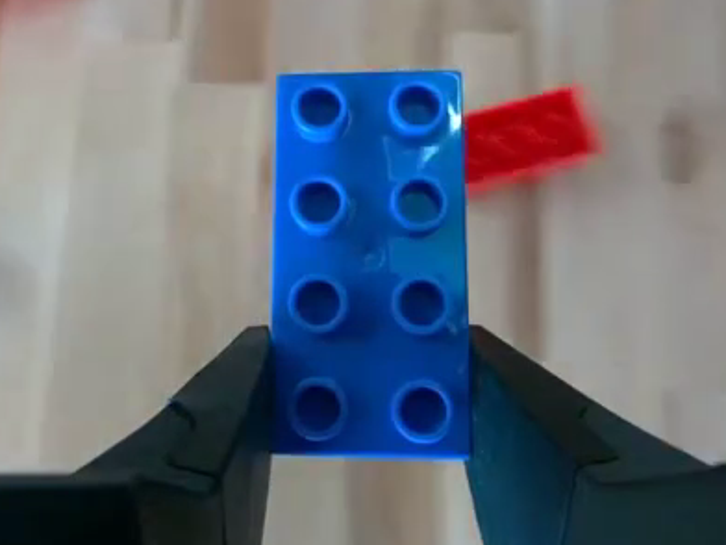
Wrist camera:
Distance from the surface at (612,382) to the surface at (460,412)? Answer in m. 0.209
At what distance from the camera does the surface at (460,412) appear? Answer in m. 0.094
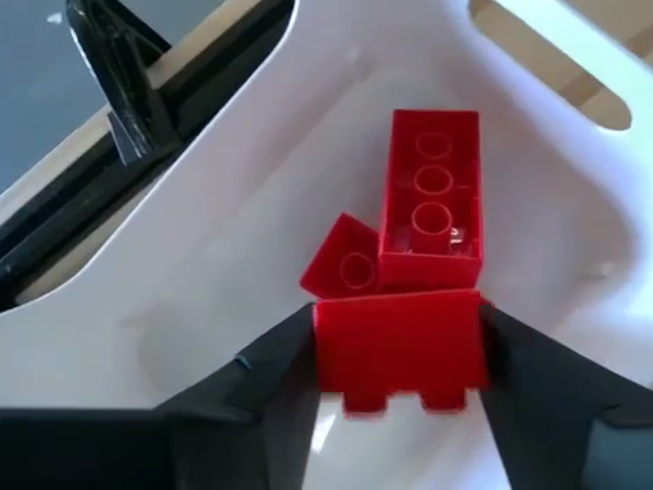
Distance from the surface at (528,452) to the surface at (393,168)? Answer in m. 0.099
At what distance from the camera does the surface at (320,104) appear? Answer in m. 0.185
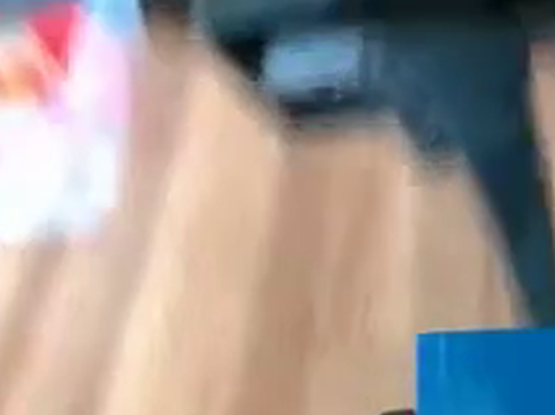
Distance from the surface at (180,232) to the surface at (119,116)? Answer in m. 0.094
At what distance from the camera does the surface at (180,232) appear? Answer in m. 0.473
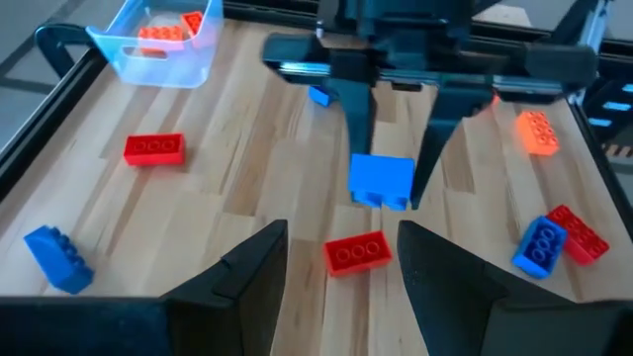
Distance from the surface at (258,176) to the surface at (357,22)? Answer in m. 0.241
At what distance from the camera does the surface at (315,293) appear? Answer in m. 0.322
